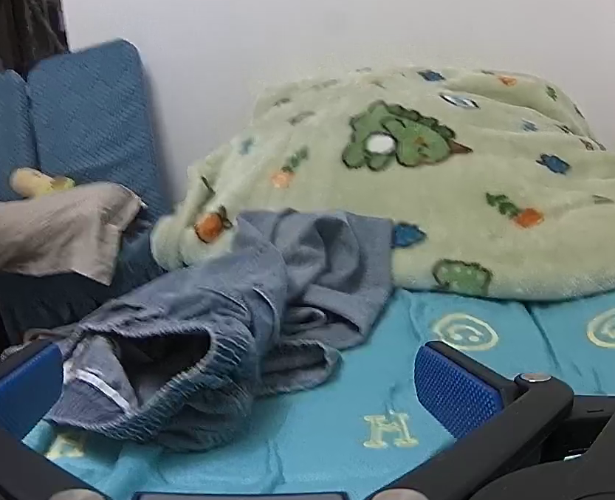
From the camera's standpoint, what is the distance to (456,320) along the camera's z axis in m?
0.580

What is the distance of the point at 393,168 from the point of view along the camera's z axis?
770mm

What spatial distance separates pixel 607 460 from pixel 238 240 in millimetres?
607

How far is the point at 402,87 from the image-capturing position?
94.5cm

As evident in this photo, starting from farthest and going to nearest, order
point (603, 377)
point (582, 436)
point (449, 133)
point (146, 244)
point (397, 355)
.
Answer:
point (146, 244) → point (449, 133) → point (397, 355) → point (603, 377) → point (582, 436)

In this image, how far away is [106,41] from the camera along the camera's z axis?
1.271 metres

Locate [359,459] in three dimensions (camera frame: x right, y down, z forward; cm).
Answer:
(4.1, 15.3, 38.3)

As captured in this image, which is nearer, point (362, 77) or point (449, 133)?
point (449, 133)

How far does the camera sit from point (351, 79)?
3.416 ft

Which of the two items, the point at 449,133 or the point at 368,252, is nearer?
the point at 368,252

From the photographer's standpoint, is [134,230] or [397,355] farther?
[134,230]

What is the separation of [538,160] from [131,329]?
2.057ft

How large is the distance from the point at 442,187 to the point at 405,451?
1.414 ft

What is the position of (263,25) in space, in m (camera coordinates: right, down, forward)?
(-0.101, -0.547, 1.263)

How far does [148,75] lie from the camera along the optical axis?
134.2 cm

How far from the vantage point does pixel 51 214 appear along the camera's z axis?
995mm

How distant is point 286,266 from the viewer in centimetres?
58.0

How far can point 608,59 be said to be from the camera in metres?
1.158

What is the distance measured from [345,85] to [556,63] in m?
0.589

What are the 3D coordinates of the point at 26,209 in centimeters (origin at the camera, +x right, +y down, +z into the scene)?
(-58.1, -7.8, 103.3)

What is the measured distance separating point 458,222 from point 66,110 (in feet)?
3.523

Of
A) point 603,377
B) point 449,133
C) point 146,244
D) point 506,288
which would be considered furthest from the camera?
point 146,244

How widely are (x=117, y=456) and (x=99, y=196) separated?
2.396 ft
